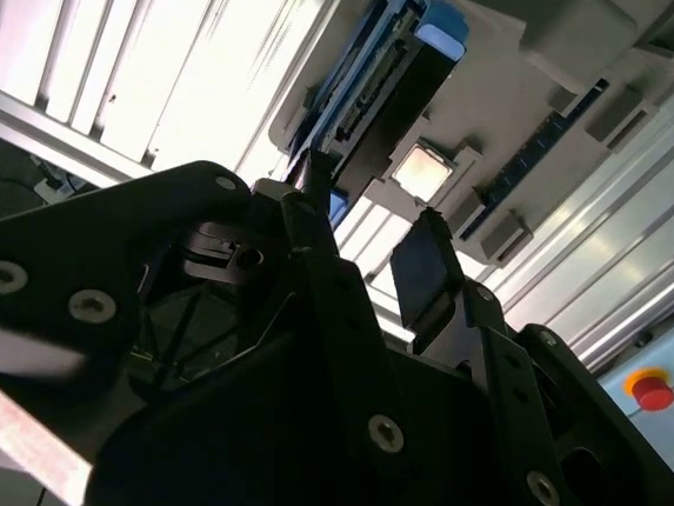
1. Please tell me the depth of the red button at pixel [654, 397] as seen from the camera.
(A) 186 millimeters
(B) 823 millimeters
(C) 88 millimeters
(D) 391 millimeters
D
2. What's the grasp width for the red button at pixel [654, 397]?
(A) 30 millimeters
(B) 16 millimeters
A
